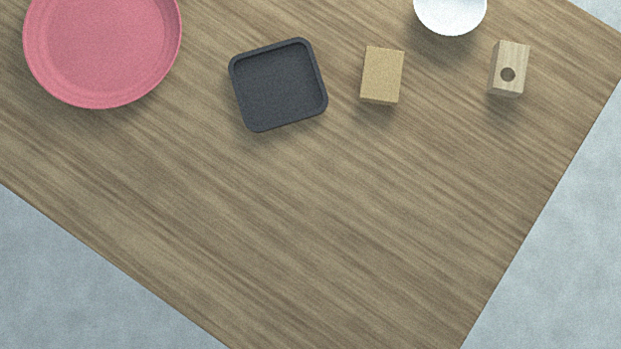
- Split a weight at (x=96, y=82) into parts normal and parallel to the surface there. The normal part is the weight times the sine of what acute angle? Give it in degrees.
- 90 deg.
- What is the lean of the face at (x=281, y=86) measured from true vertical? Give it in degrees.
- 90 deg.
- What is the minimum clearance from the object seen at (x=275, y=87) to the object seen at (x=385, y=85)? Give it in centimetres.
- 4 cm.
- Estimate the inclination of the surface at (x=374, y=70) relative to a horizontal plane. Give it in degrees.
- 0 deg.
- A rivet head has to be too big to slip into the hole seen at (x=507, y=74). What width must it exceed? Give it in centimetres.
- 2 cm.
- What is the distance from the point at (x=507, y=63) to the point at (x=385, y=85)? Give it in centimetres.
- 17 cm.
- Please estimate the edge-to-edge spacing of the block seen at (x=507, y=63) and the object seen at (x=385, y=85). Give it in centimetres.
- 13 cm.
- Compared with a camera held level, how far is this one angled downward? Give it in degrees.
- 85 deg.
